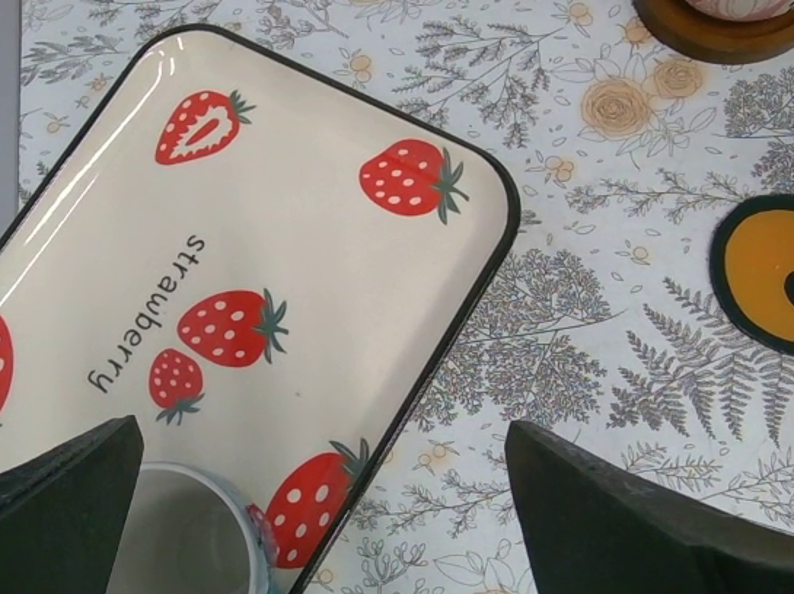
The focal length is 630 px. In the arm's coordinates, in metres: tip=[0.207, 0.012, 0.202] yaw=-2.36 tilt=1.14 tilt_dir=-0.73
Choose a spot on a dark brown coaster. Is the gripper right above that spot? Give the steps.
Dark brown coaster: pixel (714, 40)
Going straight down, the gripper lands at: (369, 482)
Offset right in the image ≈ 0.204 m
Offset up in the image ≈ 0.251 m
Image right, in the arm's axes = (cos(yaw), sin(yaw)) = (cos(-2.36), sin(-2.36)) = (-0.710, -0.704)
Image up, in the arm's axes = (-sin(yaw), cos(yaw)) = (0.704, -0.710)
Move = offset right × image right + offset up × image up = 0.204 × (-0.710, -0.704) + 0.251 × (0.704, -0.710) = (0.032, -0.322) m
Target = tip + move = (0.207, 0.012) + (0.032, -0.322) = (0.239, -0.310) m
Length of the move = √(0.032² + (-0.322)²) = 0.324 m
Lined up (within 0.02 m)? 0.324 ≥ 0.02, so no
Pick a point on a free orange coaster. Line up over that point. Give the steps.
Free orange coaster: pixel (791, 261)
Going straight down, the gripper lands at: (369, 482)
Offset right in the image ≈ 0.230 m
Offset up in the image ≈ 0.117 m
Image right, in the arm's axes = (cos(yaw), sin(yaw)) = (cos(-2.36), sin(-2.36)) = (-0.710, -0.704)
Image up, in the arm's axes = (-sin(yaw), cos(yaw)) = (0.704, -0.710)
Move = offset right × image right + offset up × image up = 0.230 × (-0.710, -0.704) + 0.117 × (0.704, -0.710) = (-0.081, -0.245) m
Target = tip + move = (0.207, 0.012) + (-0.081, -0.245) = (0.126, -0.233) m
Length of the move = √((-0.081)² + (-0.245)²) = 0.258 m
Already lined up (within 0.02 m)? 0.258 ≥ 0.02, so no
